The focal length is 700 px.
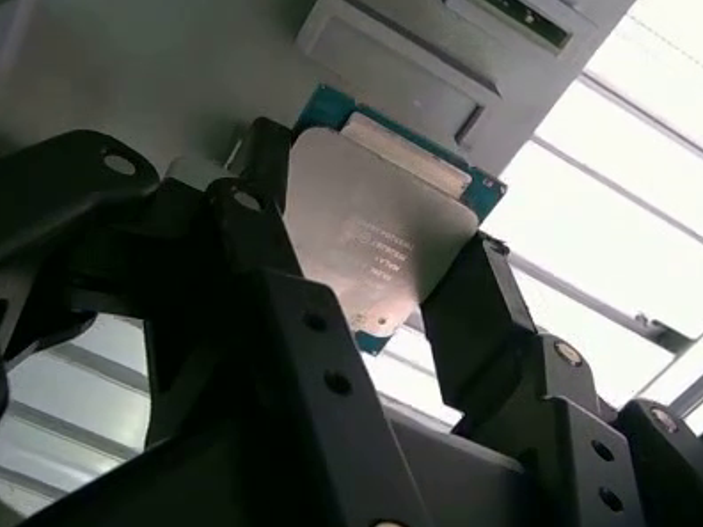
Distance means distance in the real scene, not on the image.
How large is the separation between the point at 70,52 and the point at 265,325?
0.489 ft

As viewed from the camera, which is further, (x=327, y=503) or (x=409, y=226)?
(x=409, y=226)

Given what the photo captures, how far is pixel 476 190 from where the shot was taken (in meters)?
0.14

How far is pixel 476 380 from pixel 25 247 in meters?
0.08

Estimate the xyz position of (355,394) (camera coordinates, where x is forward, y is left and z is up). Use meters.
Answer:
(0.078, 0.000, -0.014)

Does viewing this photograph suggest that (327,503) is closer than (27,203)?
Yes

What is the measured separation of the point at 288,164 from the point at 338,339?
0.05 metres

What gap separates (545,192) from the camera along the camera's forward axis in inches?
8.94

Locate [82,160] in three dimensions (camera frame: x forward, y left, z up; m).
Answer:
(0.101, 0.039, 0.015)

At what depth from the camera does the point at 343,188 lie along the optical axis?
5.47 inches

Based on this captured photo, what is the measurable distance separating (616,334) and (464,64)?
4.74 inches

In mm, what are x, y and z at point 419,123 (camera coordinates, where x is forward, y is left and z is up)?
(194, -19, 39)

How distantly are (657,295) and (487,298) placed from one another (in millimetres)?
139

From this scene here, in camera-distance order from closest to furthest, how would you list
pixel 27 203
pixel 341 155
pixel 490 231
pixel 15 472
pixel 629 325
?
pixel 27 203, pixel 341 155, pixel 490 231, pixel 629 325, pixel 15 472

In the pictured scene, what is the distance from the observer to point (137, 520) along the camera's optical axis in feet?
0.20

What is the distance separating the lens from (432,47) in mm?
194

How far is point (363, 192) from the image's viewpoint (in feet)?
0.46

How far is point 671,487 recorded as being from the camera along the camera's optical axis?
104 millimetres

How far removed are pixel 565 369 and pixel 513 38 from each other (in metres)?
0.11

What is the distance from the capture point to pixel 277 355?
78 mm

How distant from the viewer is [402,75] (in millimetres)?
188

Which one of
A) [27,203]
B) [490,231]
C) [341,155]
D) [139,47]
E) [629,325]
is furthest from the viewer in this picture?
[629,325]
